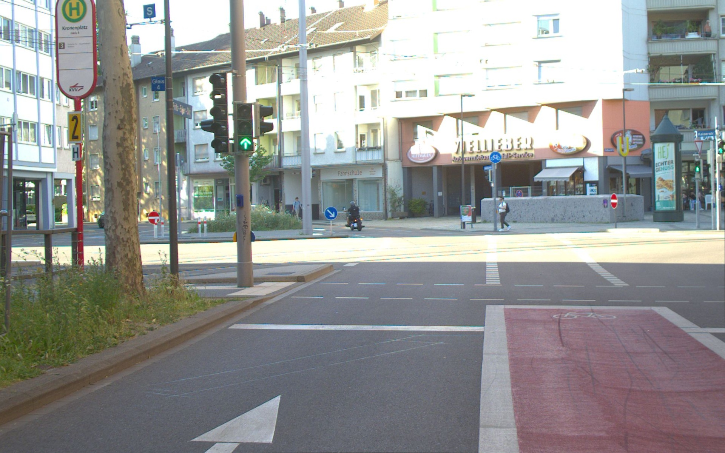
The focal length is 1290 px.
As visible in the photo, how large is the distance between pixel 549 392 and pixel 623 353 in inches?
105

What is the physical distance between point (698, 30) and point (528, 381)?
7162 centimetres

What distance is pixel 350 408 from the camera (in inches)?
373

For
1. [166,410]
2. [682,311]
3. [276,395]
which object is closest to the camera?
[166,410]

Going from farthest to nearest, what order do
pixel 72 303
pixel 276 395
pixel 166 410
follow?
pixel 72 303
pixel 276 395
pixel 166 410

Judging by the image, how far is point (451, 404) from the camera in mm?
9672

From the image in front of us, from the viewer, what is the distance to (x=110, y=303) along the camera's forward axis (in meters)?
13.5

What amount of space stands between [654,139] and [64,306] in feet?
227

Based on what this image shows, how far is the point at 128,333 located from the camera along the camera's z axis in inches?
518

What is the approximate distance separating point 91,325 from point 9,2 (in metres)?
63.4

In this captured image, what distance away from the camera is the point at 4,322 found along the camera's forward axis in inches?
436

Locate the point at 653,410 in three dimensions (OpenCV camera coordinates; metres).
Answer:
(2.14, 1.37, 9.42)

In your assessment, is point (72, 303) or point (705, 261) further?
point (705, 261)

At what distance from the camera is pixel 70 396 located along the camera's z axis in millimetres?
9964

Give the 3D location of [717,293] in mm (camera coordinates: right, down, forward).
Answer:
(5675, 1134, 20555)

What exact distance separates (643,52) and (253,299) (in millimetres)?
63872

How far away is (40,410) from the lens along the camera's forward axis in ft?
30.6

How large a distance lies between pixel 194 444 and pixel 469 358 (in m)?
4.81

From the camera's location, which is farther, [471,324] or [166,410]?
[471,324]

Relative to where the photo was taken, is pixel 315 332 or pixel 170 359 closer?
pixel 170 359

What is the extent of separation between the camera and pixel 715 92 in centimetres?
7838

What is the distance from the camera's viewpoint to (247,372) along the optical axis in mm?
11413

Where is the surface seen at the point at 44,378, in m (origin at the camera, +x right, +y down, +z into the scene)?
(-2.49, 1.23, 10.19)
